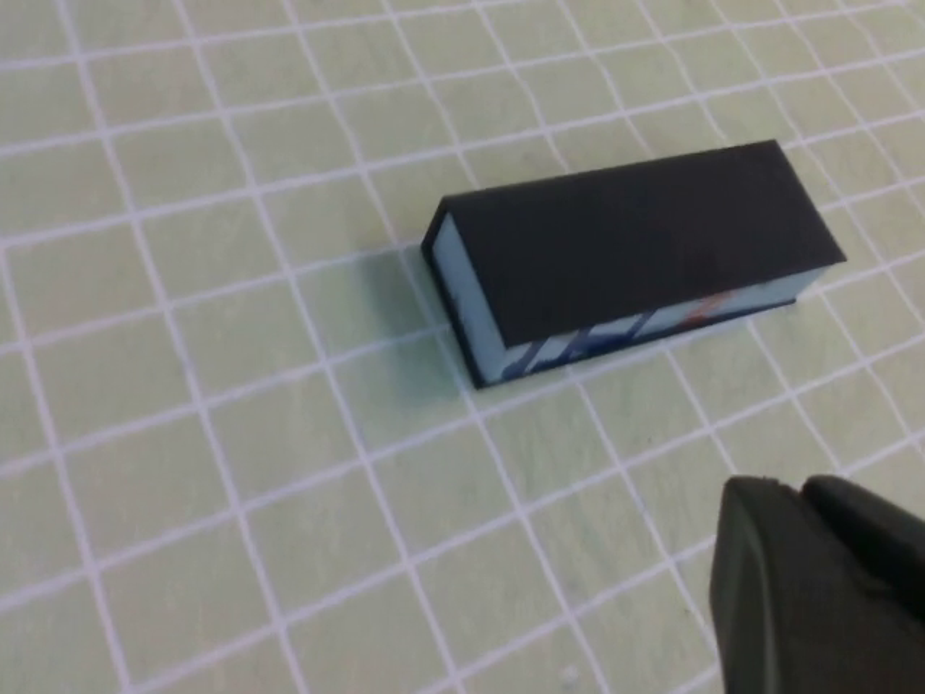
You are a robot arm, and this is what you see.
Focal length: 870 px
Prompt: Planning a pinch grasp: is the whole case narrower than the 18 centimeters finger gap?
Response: Yes

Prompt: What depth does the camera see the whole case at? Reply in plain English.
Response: It's about 34.3 centimeters away.

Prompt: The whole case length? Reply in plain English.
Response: It's 16.8 centimeters long.

